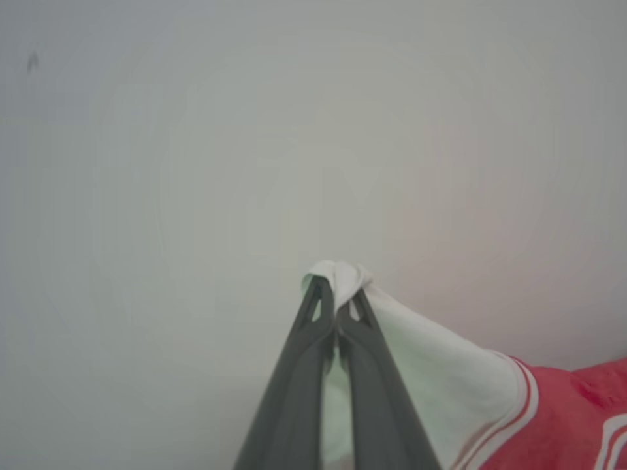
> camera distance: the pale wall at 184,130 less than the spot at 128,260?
Yes
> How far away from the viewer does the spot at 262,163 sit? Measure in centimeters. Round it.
About 17 centimeters from the camera.
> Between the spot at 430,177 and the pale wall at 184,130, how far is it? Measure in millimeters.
Looks like 133 millimeters.
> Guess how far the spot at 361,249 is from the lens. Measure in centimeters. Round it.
19 centimeters, roughly.
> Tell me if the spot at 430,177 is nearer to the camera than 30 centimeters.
Yes
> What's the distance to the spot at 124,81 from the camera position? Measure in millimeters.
Estimated at 153 millimeters.
